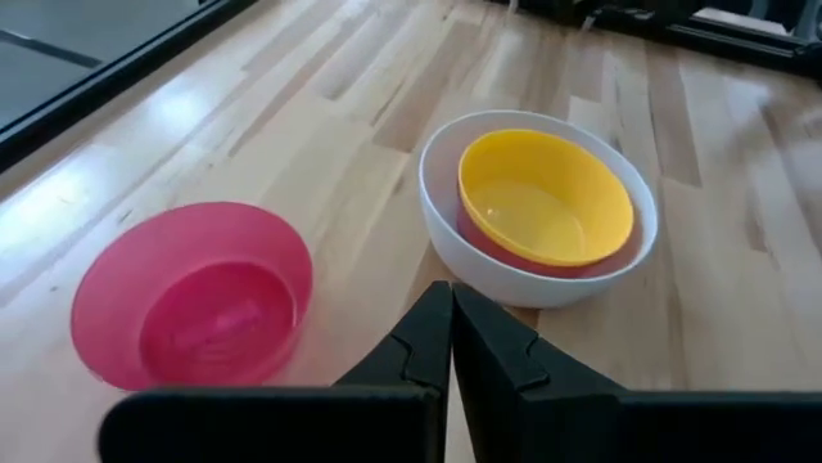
closest to claw, the white bowl at x=540, y=278 or the pink-red bowl at x=193, y=302: The white bowl.
tool tip to the yellow bowl at x=546, y=193: 0.261 m.
